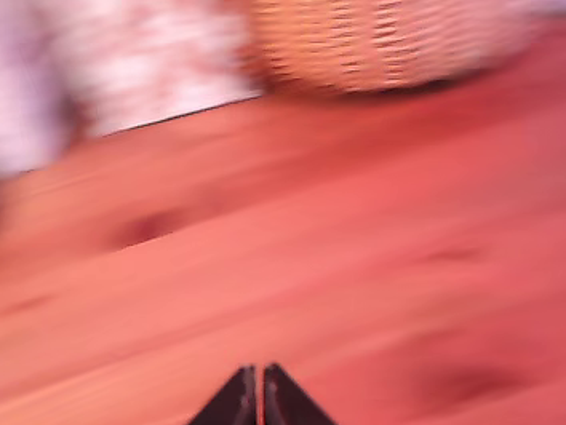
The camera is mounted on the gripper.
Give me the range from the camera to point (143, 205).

49.0 centimetres

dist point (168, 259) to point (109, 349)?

7.4 centimetres

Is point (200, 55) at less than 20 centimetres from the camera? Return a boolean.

False

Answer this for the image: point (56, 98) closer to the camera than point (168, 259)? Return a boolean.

False

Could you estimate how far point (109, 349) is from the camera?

38.8 centimetres

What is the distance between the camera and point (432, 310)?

37.9 centimetres

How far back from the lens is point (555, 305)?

37.1 centimetres

